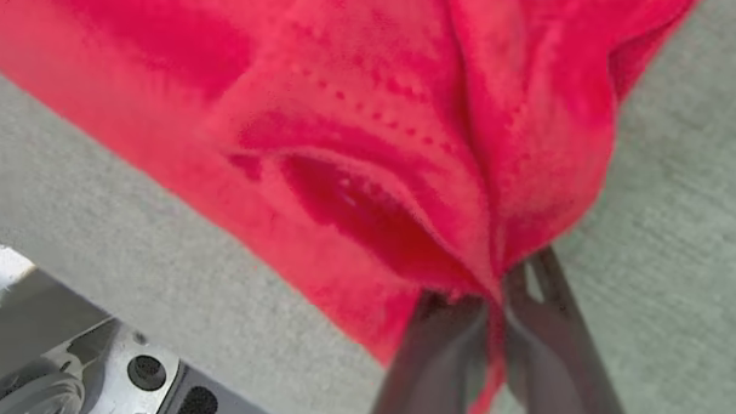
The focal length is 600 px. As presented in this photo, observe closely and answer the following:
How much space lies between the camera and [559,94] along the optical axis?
0.086m

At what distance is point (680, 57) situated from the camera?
0.085 metres

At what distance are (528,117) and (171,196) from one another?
0.085 metres

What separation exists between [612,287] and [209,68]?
8.2 centimetres

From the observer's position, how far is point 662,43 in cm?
8.5

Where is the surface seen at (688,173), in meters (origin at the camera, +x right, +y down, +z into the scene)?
(0.052, -0.006, 0.090)

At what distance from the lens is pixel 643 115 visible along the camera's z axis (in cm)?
9.0

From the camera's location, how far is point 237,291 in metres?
0.141

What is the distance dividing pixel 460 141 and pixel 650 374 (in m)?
0.058

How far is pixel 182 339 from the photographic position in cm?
15.4

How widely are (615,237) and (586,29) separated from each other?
3.6cm

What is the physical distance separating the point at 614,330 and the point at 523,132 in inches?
1.71

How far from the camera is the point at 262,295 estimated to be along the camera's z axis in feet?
0.454

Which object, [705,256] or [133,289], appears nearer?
[705,256]

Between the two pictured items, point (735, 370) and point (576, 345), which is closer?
point (576, 345)

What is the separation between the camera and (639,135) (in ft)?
0.300

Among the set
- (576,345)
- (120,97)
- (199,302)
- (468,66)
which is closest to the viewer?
(576,345)

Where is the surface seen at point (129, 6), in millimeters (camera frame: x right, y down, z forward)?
(-42, -36, 115)

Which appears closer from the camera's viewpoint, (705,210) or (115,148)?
(705,210)

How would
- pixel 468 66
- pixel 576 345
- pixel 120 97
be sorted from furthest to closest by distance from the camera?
1. pixel 120 97
2. pixel 468 66
3. pixel 576 345

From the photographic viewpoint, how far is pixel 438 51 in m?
0.092

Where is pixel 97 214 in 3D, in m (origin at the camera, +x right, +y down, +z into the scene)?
(-0.061, 0.001, 0.149)

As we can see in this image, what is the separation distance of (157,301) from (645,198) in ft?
0.376
